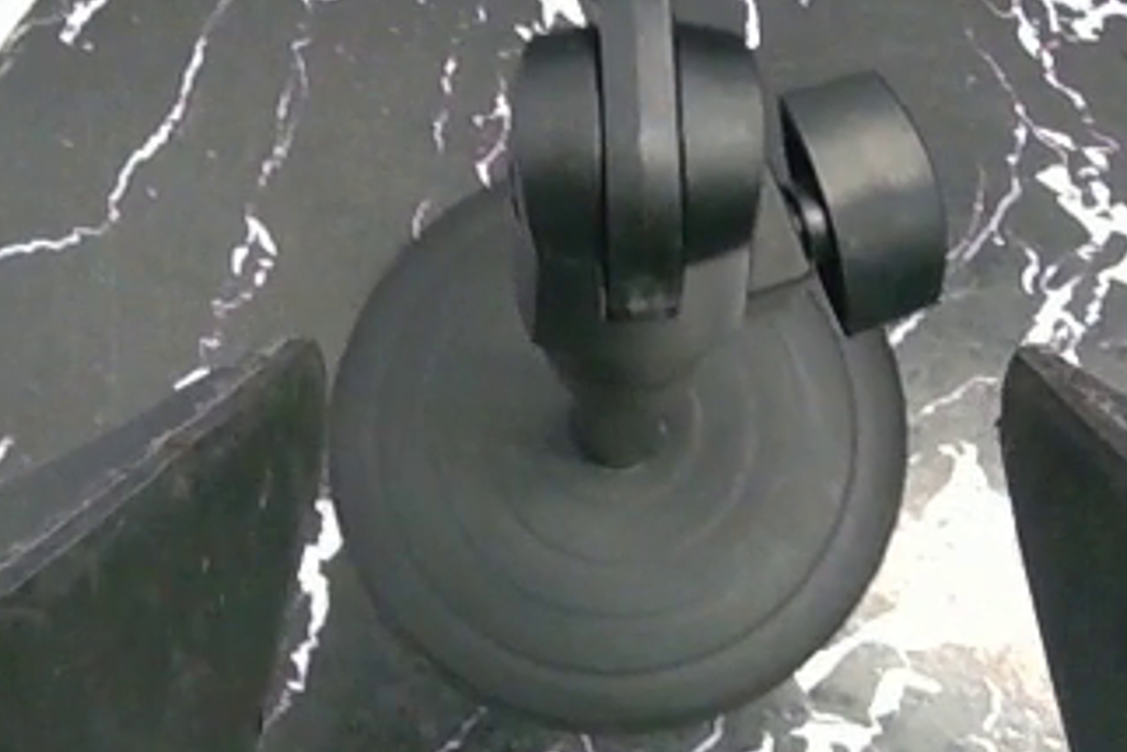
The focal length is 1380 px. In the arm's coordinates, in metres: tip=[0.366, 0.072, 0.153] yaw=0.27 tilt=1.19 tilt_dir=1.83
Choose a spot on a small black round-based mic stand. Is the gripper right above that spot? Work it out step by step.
Small black round-based mic stand: at (621, 456)
Going straight down, the gripper lands at: (660, 381)
Offset right in the image ~ -0.004 m
Offset up in the image ~ 0.011 m (measured parallel to the ground, though from here the point appears below the landing spot)
Image right, in the arm's axes = (cos(yaw), sin(yaw)) = (cos(0.27), sin(0.27)) = (0.964, 0.267)
Image up, in the arm's axes = (-sin(yaw), cos(yaw)) = (-0.267, 0.964)
Move = offset right * image right + offset up * image up = -0.004 * (0.964, 0.267) + 0.011 * (-0.267, 0.964) = (-0.007, 0.010) m
New position = tip + move = (0.366, 0.072) + (-0.007, 0.010) = (0.359, 0.082) m
Length of the move = sqrt((-0.007)**2 + 0.010**2) = 0.012 m
Lined up (within 0.02 m)? 0.012 < 0.02, so yes
